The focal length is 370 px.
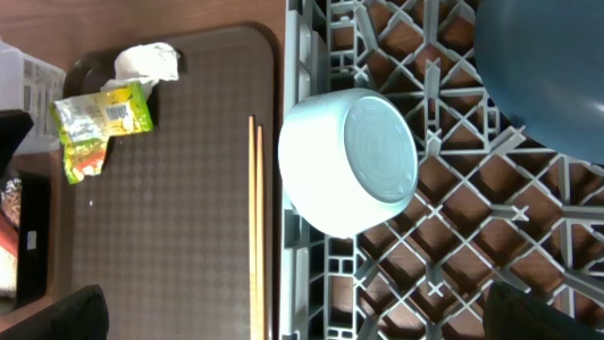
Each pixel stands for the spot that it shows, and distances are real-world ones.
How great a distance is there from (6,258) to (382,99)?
55.3 cm

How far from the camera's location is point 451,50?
336 mm

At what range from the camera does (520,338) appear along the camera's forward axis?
75 mm

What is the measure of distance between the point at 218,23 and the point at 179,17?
5.7 centimetres

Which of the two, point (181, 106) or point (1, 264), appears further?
point (1, 264)

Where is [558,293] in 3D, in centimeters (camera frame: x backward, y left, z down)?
(-29.7, -21.0, 10.1)

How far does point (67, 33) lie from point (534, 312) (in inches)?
24.27

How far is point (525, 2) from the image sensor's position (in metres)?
0.247

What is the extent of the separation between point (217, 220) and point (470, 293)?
10.41 inches

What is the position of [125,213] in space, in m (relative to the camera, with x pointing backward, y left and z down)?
(-0.450, 0.218, 0.053)

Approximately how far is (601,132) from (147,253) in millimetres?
443

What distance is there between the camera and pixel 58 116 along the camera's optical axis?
44.1 cm

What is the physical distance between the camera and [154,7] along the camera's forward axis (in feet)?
1.535

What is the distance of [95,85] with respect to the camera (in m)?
0.483

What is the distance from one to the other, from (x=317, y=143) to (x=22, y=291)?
1.471 ft

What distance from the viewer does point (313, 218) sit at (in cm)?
27.2

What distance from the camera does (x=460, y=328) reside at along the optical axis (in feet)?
1.057

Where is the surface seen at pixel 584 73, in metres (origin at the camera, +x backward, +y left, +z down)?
(-0.228, -0.175, -0.060)

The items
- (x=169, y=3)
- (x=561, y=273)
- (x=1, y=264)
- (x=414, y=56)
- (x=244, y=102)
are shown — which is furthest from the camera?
(x=1, y=264)

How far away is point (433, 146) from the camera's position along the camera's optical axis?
332mm

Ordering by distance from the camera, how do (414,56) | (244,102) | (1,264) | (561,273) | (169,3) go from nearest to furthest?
(561,273) → (414,56) → (244,102) → (169,3) → (1,264)

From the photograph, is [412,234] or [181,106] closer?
[412,234]
